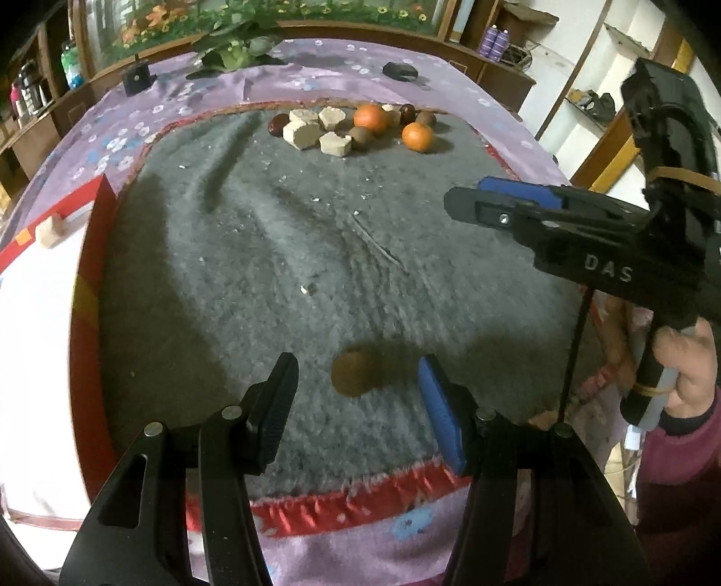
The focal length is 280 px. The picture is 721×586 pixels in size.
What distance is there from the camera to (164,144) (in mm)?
203

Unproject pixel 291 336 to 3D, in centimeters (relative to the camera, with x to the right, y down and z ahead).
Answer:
(-3.5, 2.2, 14.5)

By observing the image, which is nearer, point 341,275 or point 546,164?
point 341,275

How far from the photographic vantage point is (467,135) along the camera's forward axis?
280 mm

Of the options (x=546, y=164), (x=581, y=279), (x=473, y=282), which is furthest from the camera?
(x=546, y=164)

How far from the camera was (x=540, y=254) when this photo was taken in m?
0.09

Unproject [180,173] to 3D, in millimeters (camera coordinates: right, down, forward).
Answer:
(-153, -105, 188)

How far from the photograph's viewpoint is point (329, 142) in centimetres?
21.2

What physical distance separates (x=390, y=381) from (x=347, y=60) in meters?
0.57

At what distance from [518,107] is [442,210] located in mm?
1727

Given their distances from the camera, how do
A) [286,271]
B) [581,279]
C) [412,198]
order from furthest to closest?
[412,198] > [286,271] > [581,279]

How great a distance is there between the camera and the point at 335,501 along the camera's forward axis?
9.9cm

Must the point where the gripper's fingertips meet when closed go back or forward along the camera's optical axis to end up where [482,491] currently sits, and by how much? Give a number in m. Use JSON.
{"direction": "back", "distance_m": 0.085}

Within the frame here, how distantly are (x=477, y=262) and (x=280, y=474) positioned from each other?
0.604 ft

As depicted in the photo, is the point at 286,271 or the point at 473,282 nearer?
the point at 286,271

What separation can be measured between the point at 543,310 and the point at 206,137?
1.123 feet

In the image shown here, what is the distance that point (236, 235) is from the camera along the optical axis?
0.542 ft

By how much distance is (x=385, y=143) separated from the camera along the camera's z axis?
24.5cm

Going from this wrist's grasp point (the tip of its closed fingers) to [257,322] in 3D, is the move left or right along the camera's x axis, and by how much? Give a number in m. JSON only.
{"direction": "left", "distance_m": 0.054}

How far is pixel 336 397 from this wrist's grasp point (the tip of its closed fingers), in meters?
0.02

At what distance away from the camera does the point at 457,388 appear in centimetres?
9.1

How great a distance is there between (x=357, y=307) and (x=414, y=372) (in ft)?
0.16

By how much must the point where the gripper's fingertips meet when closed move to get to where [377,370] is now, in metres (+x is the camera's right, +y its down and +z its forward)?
(0.011, 0.005, 0.011)

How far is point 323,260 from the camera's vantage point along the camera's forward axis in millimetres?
166

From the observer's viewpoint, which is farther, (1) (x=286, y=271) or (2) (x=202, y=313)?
(1) (x=286, y=271)

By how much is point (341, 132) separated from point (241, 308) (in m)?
0.20

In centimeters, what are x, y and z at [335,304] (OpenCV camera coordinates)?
(-1.2, 0.5, 15.5)
